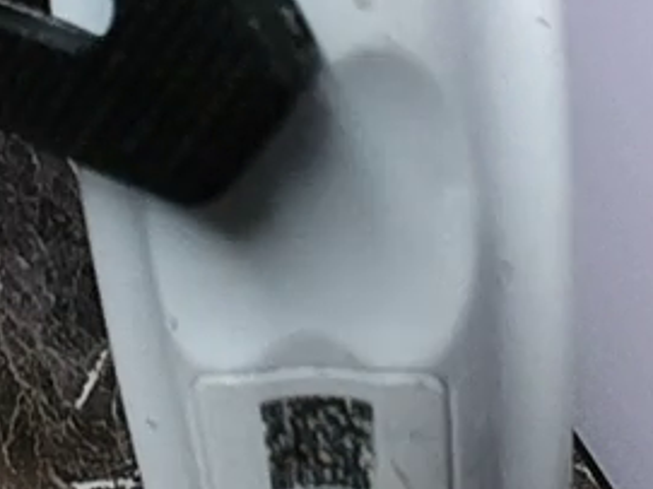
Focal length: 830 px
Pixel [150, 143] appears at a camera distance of 6 centimetres.
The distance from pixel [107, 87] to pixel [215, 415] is 3 centimetres.
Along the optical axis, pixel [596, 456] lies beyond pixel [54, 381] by 19 centimetres.
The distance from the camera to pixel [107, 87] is 6 centimetres.
